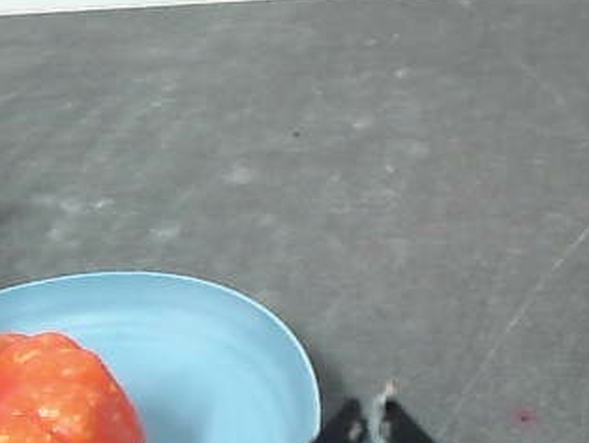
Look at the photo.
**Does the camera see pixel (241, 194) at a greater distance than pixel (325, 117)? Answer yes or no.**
No

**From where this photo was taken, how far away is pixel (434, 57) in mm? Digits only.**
601

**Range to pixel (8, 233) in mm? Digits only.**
463

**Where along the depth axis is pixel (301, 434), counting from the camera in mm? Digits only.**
284

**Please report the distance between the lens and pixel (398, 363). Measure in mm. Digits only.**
326

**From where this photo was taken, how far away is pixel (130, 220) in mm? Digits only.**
457

